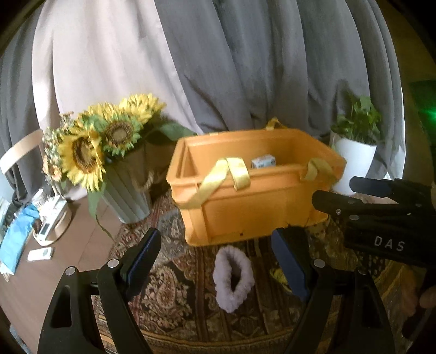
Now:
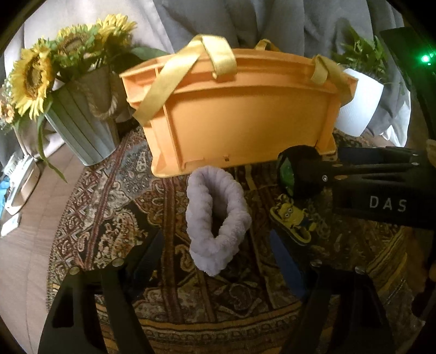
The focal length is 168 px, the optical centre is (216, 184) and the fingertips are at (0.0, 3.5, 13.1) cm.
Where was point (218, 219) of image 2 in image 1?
[235, 279]
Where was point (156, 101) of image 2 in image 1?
[196, 203]
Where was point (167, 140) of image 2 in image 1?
[199, 222]
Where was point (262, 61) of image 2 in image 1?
[268, 174]
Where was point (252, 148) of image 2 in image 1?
[259, 227]
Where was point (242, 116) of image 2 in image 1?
[254, 208]
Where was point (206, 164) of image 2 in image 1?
[227, 243]
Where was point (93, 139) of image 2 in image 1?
[132, 205]
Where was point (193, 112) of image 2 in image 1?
[219, 206]
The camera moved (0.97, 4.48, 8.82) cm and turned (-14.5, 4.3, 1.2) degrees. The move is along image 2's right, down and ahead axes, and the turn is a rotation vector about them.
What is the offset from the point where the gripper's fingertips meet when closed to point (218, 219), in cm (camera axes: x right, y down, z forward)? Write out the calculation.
In image 1: (235, 279)
Lens distortion: too large to triangulate
Estimated depth ≈ 13.9 cm
Right of the camera = (x − centre x) × depth ÷ focal length = (218 − 216) × 13.9 ÷ 168 = 0.2 cm
Down from the camera = (y − centre y) × depth ÷ focal length = (219 − 184) × 13.9 ÷ 168 = 2.9 cm
Offset = (right, down, depth) − fingertips = (0.2, 2.9, 13.9) − (0.0, 3.5, 13.1) = (0.2, -0.6, 0.8) cm
Between the fingers? maybe
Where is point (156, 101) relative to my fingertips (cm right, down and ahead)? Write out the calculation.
In image 1: (196, 203)
Lens distortion: too large to triangulate
Estimated depth ≈ 13.0 cm
Right of the camera ≈ -5.3 cm
Down from the camera ≈ -7.5 cm
Offset = (right, down, depth) − fingertips = (-5.3, -7.5, 13.0) − (0.0, 3.5, 13.1) = (-5.3, -11.0, -0.1) cm
Between the fingers? no
